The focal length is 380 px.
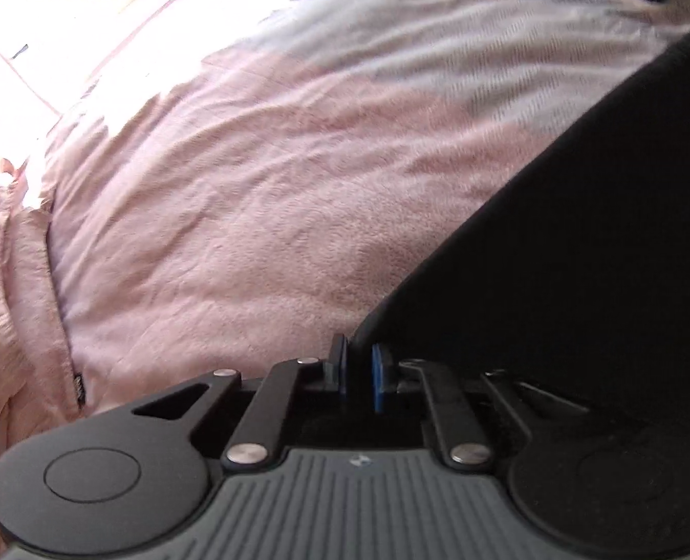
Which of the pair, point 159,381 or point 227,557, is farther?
point 159,381

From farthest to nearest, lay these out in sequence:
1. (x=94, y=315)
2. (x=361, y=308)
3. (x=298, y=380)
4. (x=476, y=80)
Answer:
(x=94, y=315)
(x=476, y=80)
(x=361, y=308)
(x=298, y=380)

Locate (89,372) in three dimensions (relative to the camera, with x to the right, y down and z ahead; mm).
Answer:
(-259, 99, 313)

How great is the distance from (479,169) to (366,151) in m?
0.088

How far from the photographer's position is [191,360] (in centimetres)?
25.6

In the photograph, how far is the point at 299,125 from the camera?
0.315 metres

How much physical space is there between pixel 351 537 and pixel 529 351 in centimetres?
13.8

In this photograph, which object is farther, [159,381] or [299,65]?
[299,65]

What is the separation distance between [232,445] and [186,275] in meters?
0.254

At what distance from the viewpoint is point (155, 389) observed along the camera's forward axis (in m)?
0.267

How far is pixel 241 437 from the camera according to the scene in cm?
6.7

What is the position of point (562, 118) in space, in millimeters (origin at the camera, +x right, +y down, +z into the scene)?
(158, -115, 224)

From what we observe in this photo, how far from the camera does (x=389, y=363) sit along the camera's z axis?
112mm

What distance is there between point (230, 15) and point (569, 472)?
69.8 cm

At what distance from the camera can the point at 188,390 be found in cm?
8.5

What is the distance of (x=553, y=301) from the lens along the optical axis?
15.0 cm

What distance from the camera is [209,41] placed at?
1.590 ft

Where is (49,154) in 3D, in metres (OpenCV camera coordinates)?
(-0.617, -0.241, 0.573)

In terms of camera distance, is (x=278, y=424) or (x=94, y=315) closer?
(x=278, y=424)

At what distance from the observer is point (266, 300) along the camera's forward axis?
24.8 centimetres

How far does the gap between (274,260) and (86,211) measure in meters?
0.357

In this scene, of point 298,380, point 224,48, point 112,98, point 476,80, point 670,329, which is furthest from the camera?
point 112,98

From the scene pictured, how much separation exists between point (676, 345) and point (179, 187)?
41.5 centimetres
